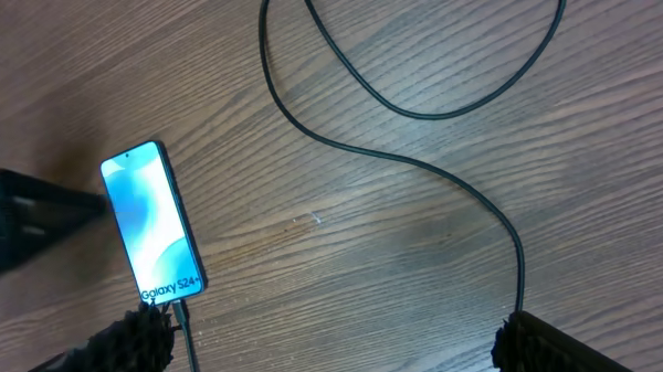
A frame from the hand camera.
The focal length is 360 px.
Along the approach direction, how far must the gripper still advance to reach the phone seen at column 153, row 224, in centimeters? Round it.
24
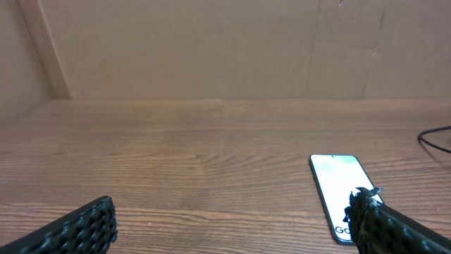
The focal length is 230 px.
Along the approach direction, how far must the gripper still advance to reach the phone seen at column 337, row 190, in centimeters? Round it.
17
